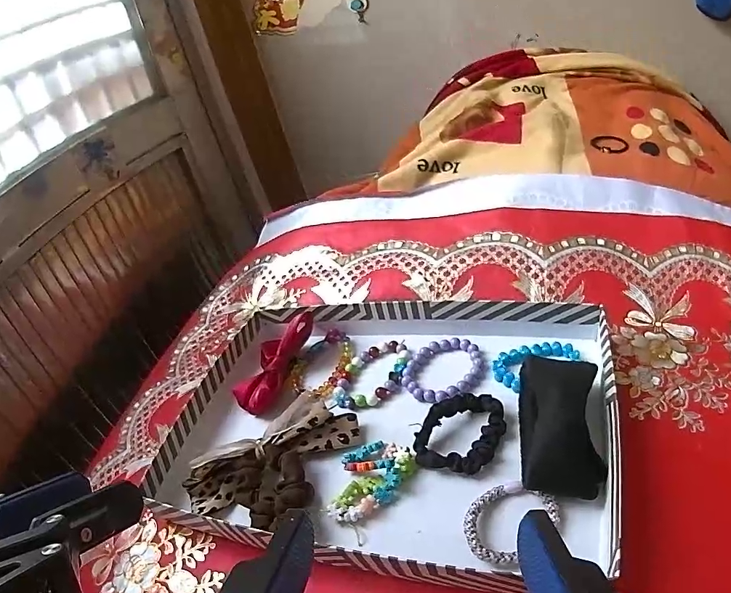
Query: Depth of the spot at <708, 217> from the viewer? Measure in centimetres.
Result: 37.6
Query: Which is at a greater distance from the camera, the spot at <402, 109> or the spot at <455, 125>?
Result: spot at <402, 109>
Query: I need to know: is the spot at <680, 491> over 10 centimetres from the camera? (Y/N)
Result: Y
